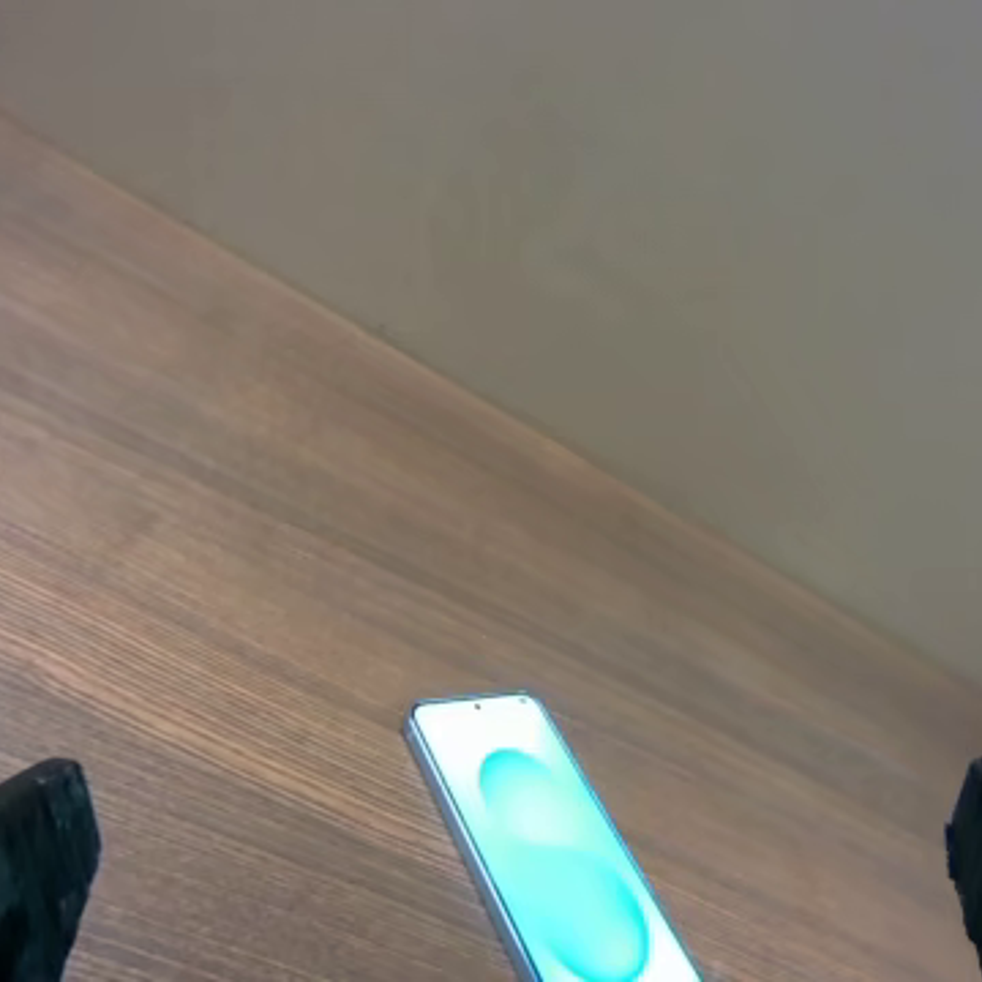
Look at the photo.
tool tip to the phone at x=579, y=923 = 24.2 cm.
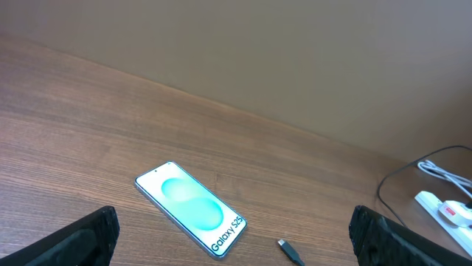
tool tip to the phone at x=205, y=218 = 22.2 cm.
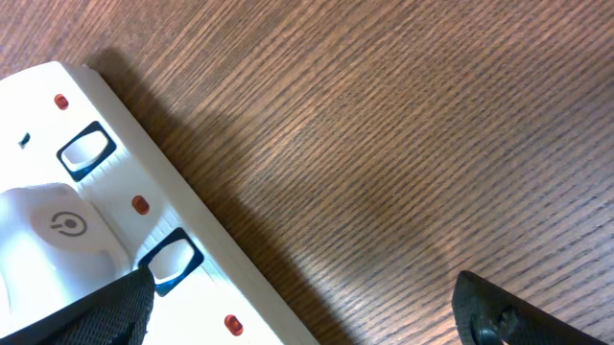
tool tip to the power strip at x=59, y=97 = 11.9 cm.
